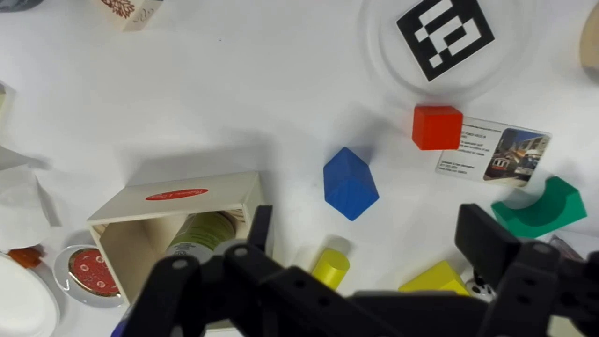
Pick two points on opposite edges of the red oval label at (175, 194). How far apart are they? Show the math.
True size ~ 5.5 cm
Endpoints: (145, 199), (208, 189)
Apparent size = sqrt((208 - 145)**2 + (199 - 189)**2) = 64 px
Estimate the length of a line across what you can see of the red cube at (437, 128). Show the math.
True size ~ 3.6 cm
Endpoints: (437, 149), (438, 105)
Apparent size = sqrt((438 - 437)**2 + (149 - 105)**2) = 44 px
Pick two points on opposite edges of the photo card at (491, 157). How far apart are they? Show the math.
True size ~ 5.4 cm
Endpoints: (487, 181), (499, 123)
Apparent size = sqrt((499 - 487)**2 + (181 - 123)**2) = 59 px
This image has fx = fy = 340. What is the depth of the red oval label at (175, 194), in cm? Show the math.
Distance = focal length * true size / apparent size = 340 * 5.5 / 64 = 29.2 cm
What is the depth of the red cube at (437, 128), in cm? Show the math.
Distance = focal length * true size / apparent size = 340 * 3.6 / 44 = 27.8 cm
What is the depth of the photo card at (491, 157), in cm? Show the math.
Distance = focal length * true size / apparent size = 340 * 5.4 / 59 = 31.1 cm
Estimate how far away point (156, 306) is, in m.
0.088
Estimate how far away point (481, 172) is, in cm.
30.8
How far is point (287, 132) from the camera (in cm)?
30.4
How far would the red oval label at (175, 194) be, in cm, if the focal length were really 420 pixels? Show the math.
Distance = focal length * true size / apparent size = 420 * 5.5 / 64 = 36.1 cm
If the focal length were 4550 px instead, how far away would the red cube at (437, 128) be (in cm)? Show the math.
Distance = focal length * true size / apparent size = 4550 * 3.6 / 44 = 372.3 cm
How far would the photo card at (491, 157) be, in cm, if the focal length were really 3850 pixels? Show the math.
Distance = focal length * true size / apparent size = 3850 * 5.4 / 59 = 352.4 cm
